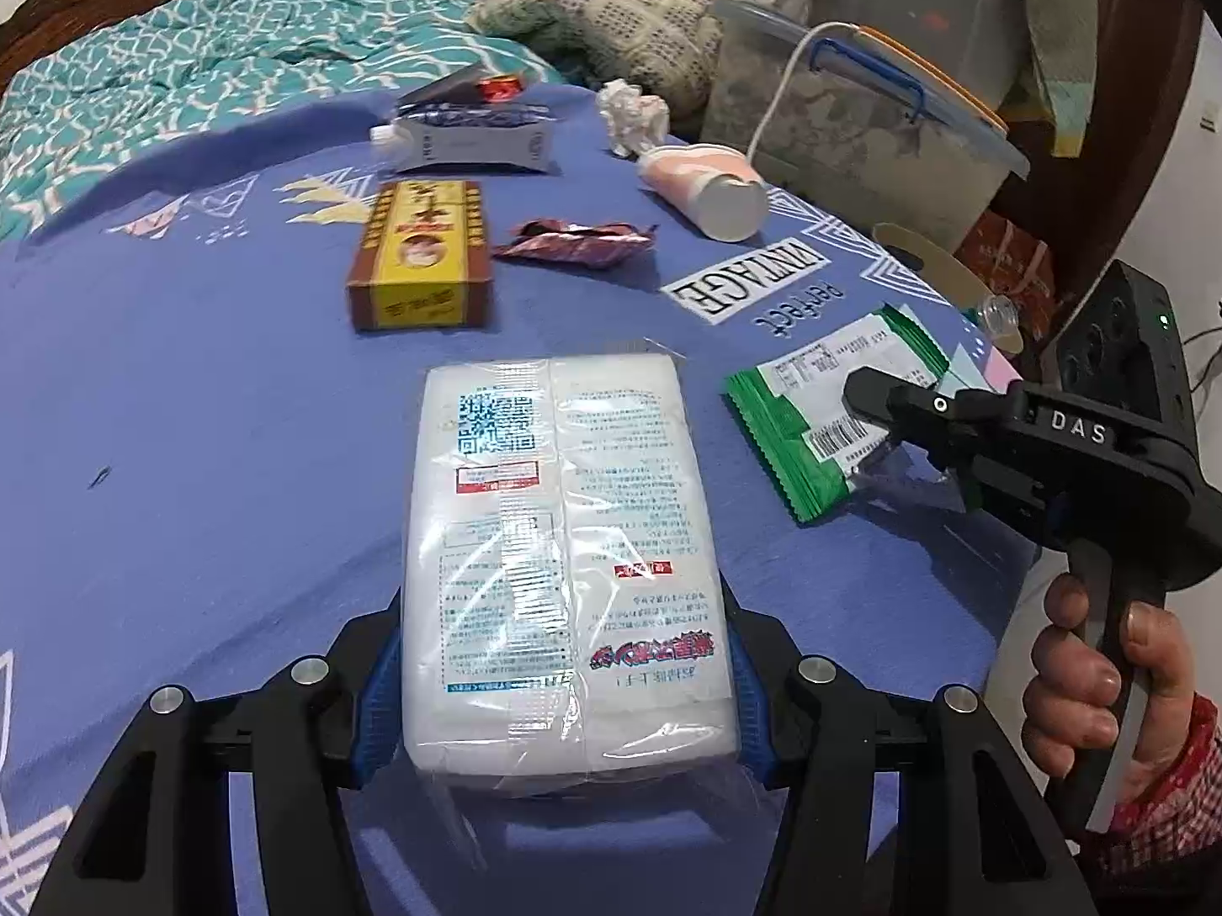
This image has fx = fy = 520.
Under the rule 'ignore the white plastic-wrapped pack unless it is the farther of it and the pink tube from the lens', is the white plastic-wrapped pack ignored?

Yes

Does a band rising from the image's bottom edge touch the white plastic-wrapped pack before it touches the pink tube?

Yes

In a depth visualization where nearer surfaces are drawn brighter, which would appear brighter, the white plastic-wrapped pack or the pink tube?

The white plastic-wrapped pack

